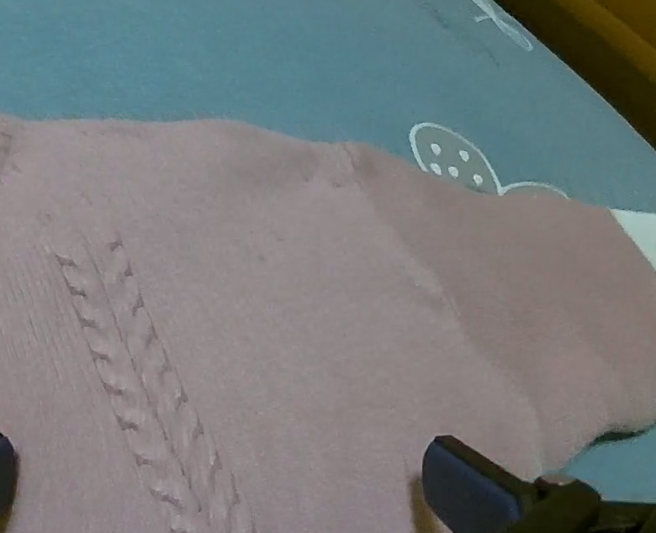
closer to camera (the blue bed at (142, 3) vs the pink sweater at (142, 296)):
The pink sweater
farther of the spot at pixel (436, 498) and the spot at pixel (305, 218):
The spot at pixel (305, 218)
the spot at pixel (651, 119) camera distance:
0.50 metres
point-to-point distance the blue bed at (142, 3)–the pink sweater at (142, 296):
0.21 metres
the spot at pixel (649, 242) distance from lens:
0.34 metres
